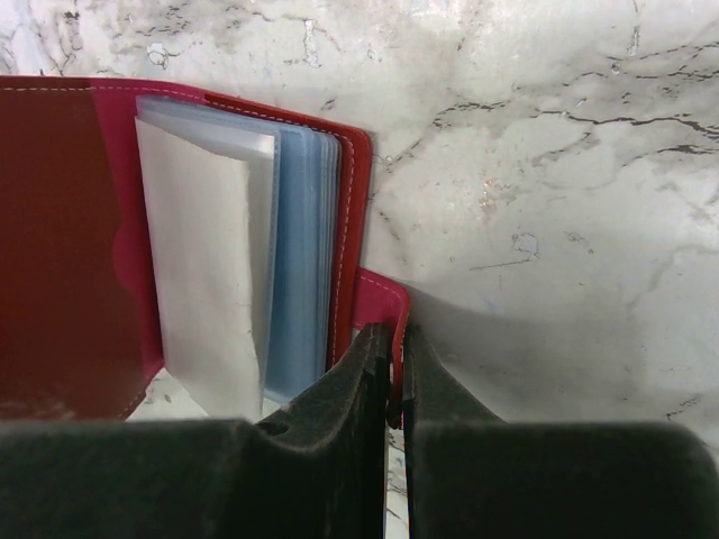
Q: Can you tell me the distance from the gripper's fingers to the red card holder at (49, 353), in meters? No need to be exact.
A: 0.10 m
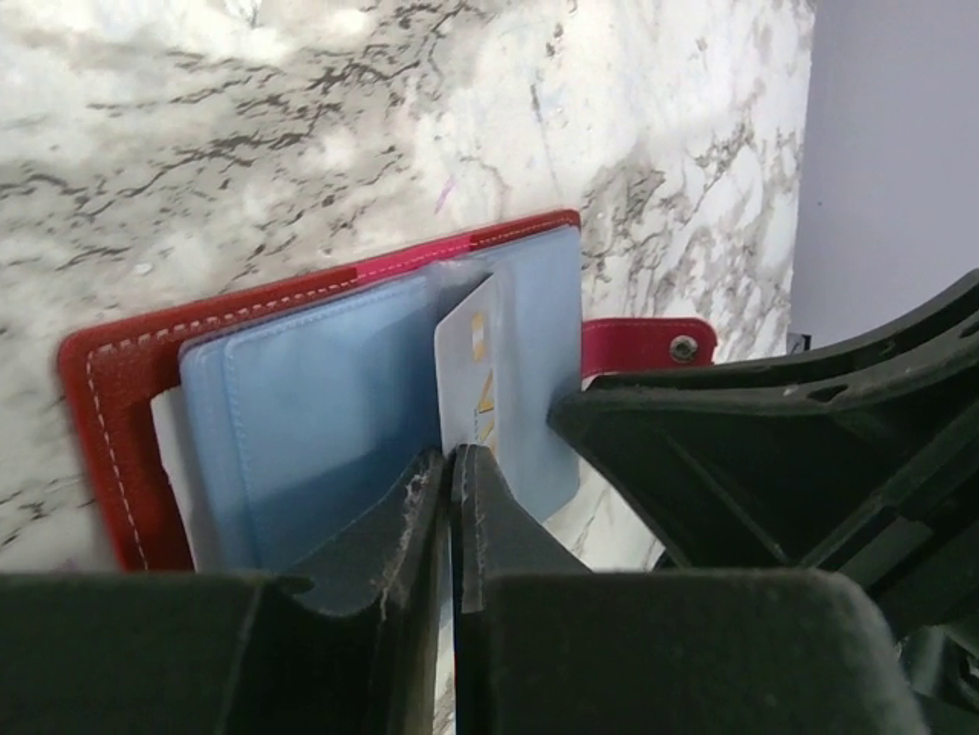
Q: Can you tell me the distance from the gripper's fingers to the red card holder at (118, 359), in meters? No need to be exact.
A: 0.07 m
